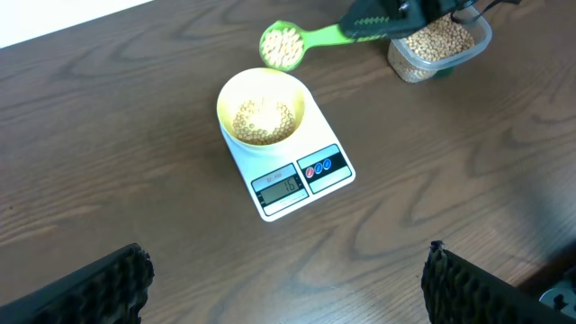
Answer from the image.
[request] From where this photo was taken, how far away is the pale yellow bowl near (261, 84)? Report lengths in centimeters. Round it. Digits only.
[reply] 42
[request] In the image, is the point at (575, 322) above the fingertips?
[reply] no
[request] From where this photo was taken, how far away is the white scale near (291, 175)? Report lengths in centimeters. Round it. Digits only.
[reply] 42
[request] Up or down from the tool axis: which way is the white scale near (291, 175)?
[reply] down
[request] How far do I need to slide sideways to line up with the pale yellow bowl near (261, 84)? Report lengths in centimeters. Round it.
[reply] 4 left
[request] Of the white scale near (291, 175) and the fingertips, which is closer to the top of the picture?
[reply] the white scale near (291, 175)
